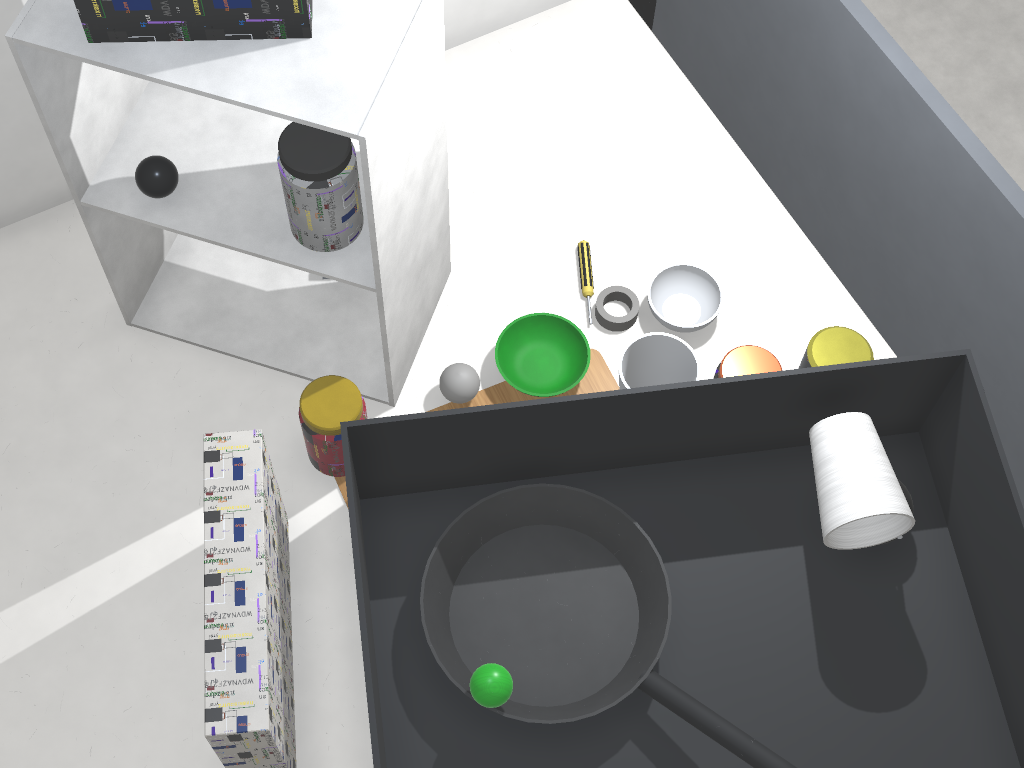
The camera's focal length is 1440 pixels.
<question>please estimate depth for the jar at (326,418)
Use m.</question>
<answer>1.39 meters.</answer>
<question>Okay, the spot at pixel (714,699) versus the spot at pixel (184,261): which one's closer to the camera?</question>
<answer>The spot at pixel (714,699).</answer>
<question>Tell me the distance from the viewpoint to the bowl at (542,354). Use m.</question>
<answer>1.55 meters.</answer>
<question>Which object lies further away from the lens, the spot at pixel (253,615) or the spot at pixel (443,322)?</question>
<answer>The spot at pixel (443,322).</answer>
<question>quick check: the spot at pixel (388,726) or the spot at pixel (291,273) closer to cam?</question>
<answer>The spot at pixel (388,726).</answer>
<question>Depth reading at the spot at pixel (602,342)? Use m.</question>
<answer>1.57 meters.</answer>
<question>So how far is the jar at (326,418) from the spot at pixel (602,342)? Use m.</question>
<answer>0.34 meters.</answer>
